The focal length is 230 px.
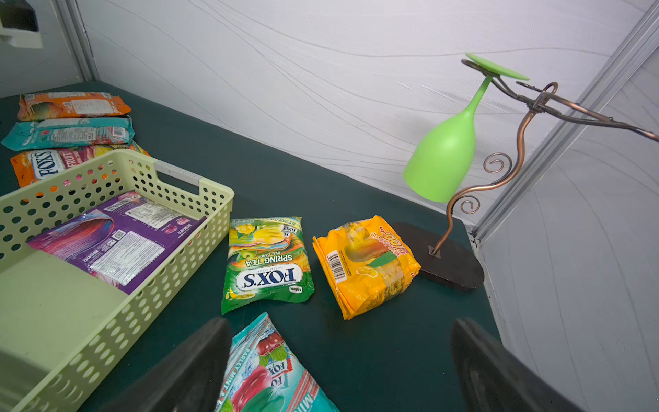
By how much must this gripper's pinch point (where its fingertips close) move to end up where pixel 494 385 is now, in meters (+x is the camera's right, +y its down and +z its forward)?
(0.045, -0.001, -0.029)

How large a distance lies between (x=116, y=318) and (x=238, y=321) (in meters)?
0.135

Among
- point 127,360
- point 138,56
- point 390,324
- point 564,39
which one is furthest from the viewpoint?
point 138,56

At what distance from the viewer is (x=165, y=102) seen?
69.4cm

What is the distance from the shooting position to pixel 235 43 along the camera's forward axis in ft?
1.843

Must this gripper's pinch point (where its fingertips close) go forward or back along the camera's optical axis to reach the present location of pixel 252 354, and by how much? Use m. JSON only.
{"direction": "forward", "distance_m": 0.185}

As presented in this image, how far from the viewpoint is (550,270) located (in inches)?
18.08

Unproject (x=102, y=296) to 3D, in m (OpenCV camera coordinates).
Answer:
(-0.296, 0.111, 0.290)

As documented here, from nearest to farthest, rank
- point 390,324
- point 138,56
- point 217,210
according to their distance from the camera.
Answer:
point 217,210, point 390,324, point 138,56

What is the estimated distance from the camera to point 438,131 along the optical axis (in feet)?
1.073

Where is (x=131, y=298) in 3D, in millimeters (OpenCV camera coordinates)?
(-211, 93, 236)

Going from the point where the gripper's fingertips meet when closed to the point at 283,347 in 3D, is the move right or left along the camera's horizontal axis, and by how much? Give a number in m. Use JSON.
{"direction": "left", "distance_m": 0.070}

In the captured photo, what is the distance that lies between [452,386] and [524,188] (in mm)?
484

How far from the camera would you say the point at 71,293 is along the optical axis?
0.926 feet

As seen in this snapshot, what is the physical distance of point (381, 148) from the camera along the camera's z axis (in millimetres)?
628

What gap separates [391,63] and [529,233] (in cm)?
48.5

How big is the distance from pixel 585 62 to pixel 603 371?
1.651ft

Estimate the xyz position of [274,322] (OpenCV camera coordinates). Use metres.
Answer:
(-0.091, 0.165, 0.338)

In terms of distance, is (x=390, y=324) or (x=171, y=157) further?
(x=171, y=157)

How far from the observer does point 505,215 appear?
628 millimetres

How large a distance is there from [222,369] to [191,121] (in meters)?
0.737

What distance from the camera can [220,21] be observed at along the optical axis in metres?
0.543

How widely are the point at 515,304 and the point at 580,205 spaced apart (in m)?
0.228

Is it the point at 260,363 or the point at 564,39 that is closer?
the point at 260,363

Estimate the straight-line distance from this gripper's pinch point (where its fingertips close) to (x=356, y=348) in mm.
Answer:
290

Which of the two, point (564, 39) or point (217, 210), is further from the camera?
point (564, 39)

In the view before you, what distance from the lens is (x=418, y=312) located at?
418 millimetres
